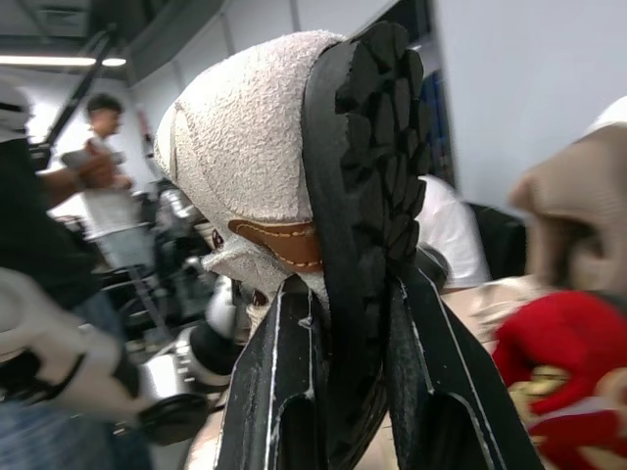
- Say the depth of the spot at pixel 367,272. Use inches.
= 2.9
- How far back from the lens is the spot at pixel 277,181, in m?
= 0.076
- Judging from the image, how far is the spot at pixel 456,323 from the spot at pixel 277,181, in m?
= 0.043
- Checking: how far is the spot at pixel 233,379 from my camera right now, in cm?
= 6.7
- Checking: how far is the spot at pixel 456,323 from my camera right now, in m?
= 0.069
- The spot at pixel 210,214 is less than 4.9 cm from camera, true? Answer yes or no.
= no
